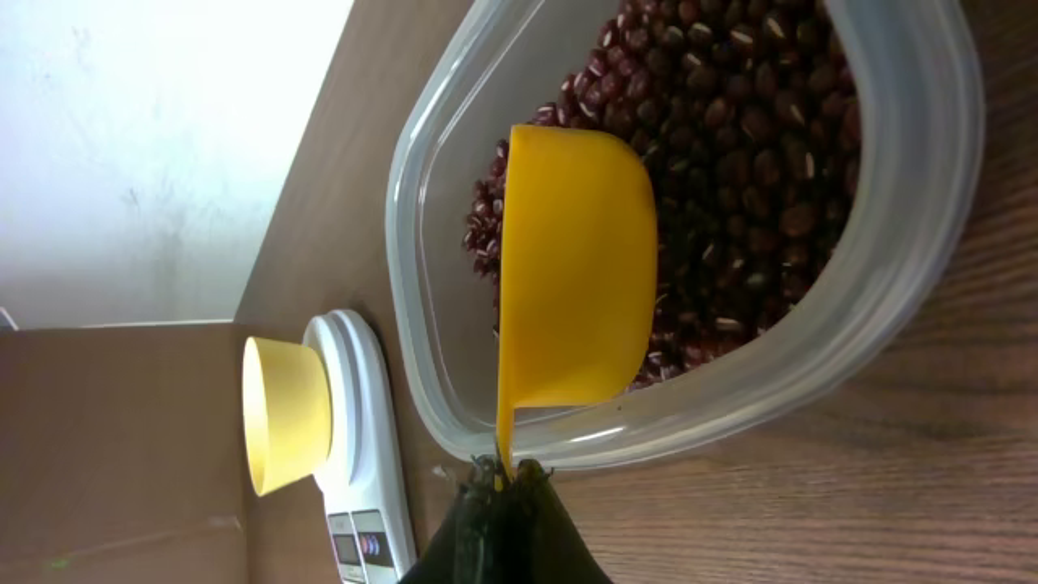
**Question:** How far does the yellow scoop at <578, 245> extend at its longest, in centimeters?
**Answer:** Roughly 6.1 centimeters.

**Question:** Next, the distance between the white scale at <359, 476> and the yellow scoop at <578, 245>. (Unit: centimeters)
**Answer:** Roughly 33.7 centimeters.

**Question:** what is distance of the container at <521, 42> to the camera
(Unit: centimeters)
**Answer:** Roughly 14.8 centimeters.

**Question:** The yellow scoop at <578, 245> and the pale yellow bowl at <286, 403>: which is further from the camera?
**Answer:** The pale yellow bowl.

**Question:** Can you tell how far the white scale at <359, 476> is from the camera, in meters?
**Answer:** Roughly 0.382 meters.

